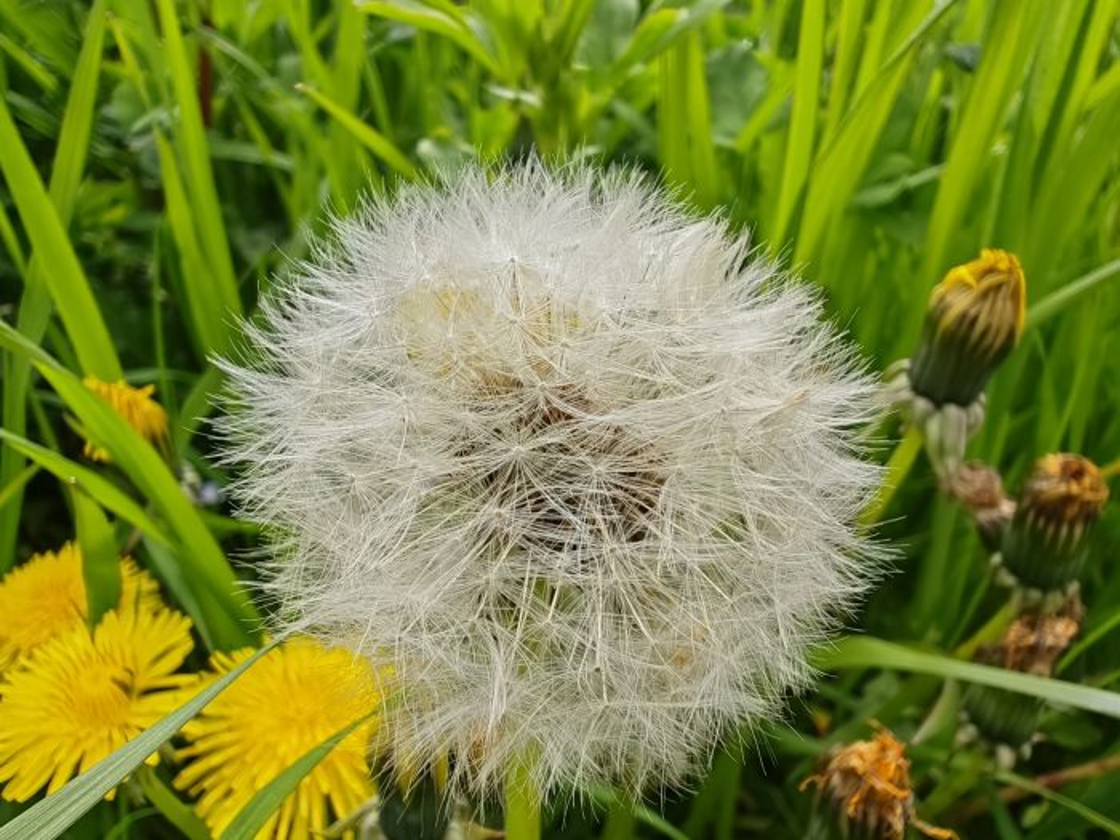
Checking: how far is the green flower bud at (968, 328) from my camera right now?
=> 164 mm
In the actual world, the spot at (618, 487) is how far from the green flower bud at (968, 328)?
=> 38 mm
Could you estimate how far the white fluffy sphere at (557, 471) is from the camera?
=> 149 mm
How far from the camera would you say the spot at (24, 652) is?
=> 174 mm
